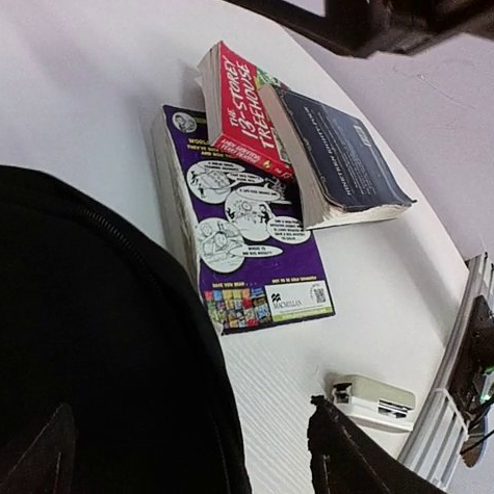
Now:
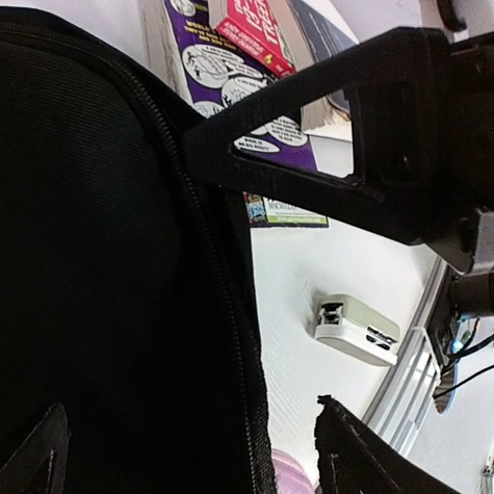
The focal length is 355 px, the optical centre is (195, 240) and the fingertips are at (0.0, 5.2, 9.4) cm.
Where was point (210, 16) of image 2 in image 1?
[208, 133]
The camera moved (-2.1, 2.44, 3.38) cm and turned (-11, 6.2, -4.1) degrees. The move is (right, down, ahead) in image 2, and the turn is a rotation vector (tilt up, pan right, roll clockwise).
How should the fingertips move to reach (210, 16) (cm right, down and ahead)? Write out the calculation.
Match in image 1: (208, 133)
Lens distortion: too large to triangulate
Depth ≈ 22.3 cm
Right of the camera ≈ 1.1 cm
Down from the camera ≈ -16.3 cm
Offset = (right, down, depth) - fingertips = (1.1, -16.3, 22.3) - (0.0, 5.2, 9.4) = (1.1, -21.5, 12.9) cm
Is that point where the fingertips would close? no
